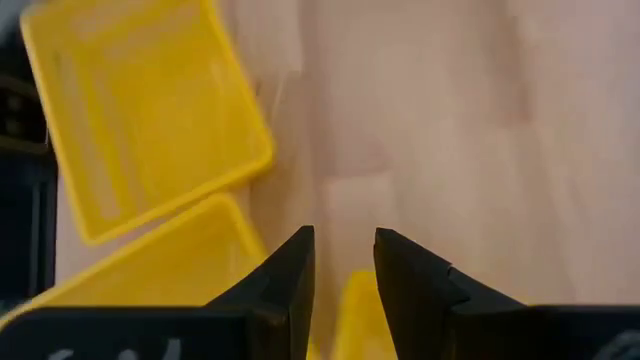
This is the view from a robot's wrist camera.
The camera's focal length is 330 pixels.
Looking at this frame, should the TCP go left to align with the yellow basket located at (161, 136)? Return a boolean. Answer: true
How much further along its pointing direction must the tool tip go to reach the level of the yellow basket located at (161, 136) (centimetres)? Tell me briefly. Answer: Something like 13.6cm.
